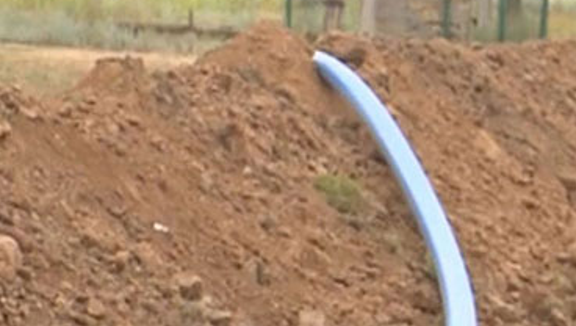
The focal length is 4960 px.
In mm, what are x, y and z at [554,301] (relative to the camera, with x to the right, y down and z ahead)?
(1311, 681, 24363)

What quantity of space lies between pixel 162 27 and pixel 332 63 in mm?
41731

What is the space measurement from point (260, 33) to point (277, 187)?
3.59 m

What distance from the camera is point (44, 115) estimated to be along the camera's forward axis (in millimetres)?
21409

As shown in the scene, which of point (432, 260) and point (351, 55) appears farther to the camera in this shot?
point (351, 55)

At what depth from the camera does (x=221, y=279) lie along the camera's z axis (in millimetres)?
20715

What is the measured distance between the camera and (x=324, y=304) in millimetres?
21548

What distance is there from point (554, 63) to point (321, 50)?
35.4 feet

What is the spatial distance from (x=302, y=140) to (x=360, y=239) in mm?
1696

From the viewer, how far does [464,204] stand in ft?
89.1

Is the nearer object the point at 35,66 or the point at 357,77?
the point at 357,77

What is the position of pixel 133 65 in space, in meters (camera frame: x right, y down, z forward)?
(-0.75, -0.48, 24.15)

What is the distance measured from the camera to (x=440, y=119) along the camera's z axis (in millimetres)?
29691

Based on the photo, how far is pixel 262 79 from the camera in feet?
86.7

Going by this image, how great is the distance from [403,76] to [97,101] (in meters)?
7.16

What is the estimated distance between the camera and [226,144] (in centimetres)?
2417

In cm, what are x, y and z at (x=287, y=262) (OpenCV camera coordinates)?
(0, 44, 2210)

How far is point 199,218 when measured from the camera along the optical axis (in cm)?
2173

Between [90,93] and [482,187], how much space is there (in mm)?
5406

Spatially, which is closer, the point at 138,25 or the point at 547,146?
the point at 547,146

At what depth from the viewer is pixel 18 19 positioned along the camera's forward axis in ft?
213

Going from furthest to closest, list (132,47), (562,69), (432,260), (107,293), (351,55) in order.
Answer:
(132,47) → (562,69) → (351,55) → (432,260) → (107,293)

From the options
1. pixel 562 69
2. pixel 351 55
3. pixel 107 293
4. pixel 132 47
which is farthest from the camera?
pixel 132 47
